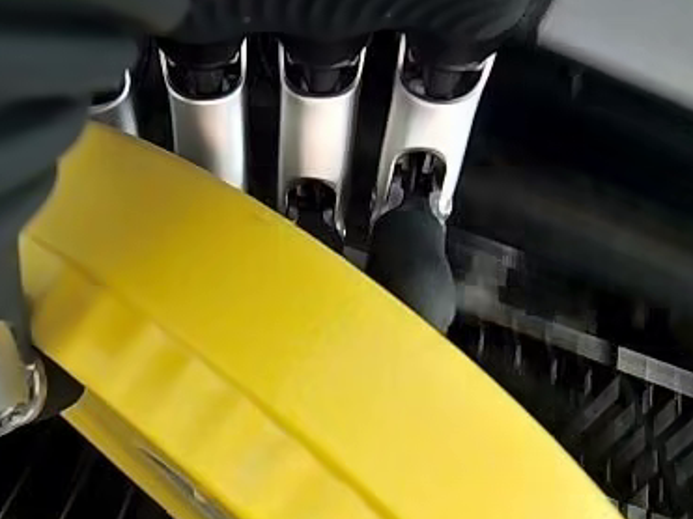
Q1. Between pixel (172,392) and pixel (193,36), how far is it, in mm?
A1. 55 mm

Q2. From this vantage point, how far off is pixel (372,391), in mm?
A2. 85 mm

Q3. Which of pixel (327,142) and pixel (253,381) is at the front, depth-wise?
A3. pixel (253,381)

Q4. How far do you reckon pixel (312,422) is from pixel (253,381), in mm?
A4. 10 mm

